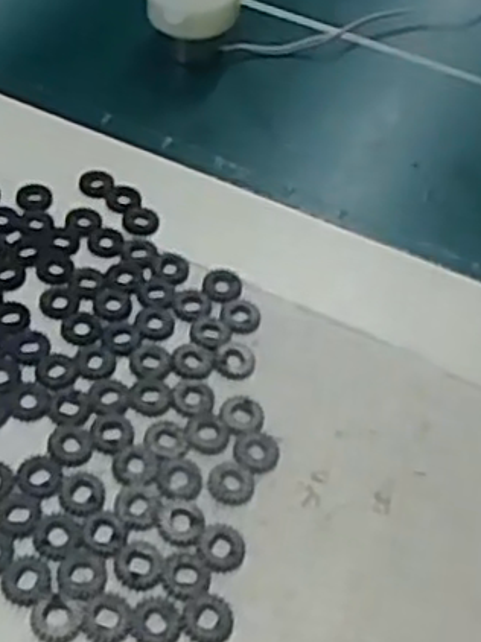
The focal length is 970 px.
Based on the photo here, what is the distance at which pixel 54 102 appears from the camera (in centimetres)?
31.1

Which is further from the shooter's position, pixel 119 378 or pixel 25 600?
pixel 119 378

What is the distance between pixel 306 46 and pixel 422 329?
0.128m

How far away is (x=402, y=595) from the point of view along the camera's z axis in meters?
0.222

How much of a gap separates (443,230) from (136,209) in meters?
0.093

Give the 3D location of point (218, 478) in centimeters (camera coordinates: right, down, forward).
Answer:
(-0.6, 3.6, 23.4)

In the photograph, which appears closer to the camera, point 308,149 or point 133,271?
point 133,271

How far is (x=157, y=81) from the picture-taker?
32.8cm

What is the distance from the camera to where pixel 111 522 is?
22.3 centimetres

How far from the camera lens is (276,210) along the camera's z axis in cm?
29.3

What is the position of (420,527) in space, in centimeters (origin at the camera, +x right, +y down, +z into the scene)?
(4.0, 4.6, 23.3)

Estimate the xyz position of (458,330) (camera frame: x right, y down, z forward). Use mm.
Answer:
(58, 2, 272)

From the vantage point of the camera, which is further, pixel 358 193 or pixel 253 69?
pixel 253 69

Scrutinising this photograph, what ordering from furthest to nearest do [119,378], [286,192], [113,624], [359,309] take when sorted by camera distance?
[286,192] > [359,309] > [119,378] > [113,624]

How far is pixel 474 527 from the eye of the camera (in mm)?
235

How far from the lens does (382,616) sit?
0.716ft

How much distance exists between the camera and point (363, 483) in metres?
0.238

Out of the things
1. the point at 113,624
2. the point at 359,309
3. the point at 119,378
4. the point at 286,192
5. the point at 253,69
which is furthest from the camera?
the point at 253,69

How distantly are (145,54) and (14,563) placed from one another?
188mm

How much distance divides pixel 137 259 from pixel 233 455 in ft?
0.211

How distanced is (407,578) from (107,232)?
0.395 feet

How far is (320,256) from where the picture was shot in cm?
28.5

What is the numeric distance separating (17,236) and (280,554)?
11.3cm
